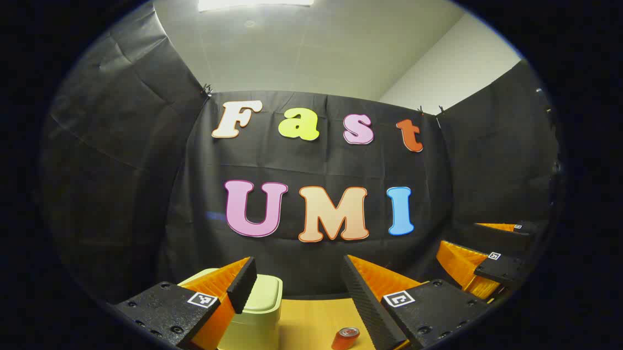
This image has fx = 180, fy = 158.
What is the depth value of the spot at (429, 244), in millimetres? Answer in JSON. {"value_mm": 740}
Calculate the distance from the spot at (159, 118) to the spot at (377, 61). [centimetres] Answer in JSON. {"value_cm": 216.6}
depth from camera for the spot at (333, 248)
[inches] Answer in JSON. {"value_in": 28.4}
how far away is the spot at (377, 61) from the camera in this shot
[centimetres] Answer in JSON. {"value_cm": 152.5}
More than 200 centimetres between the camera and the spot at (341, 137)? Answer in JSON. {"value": false}
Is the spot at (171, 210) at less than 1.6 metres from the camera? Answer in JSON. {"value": true}
